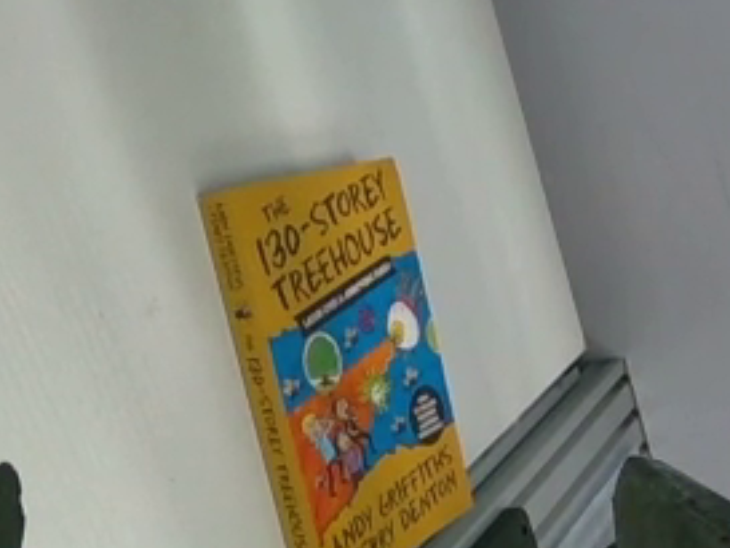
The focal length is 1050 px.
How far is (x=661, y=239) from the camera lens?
77.8cm

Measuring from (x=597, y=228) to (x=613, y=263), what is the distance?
0.03 m

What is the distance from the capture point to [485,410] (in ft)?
2.13

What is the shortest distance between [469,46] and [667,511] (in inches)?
23.57

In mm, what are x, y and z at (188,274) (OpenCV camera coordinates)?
(-78, 0, 461)

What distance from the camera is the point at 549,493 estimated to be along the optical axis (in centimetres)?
69.9

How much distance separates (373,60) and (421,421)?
206 mm

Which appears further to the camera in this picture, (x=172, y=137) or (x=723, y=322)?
(x=723, y=322)

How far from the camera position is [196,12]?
0.49 meters

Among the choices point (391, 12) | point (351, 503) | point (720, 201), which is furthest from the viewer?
point (720, 201)

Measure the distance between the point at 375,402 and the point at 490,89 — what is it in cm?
27.7

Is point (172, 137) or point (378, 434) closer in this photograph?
point (172, 137)

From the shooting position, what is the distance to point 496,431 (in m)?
0.66

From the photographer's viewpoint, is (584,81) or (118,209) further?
(584,81)

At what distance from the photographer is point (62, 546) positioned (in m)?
0.38

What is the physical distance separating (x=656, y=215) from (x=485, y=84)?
0.17m

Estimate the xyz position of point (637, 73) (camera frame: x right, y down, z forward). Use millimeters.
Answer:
(188, -138, 746)

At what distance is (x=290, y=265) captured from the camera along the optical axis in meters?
0.49

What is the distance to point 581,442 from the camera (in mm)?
751

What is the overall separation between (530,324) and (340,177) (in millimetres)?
235

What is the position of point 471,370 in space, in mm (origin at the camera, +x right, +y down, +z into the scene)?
(65, 60, 643)

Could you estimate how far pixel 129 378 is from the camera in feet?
1.39

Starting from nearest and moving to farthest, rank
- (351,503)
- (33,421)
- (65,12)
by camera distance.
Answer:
(33,421)
(65,12)
(351,503)
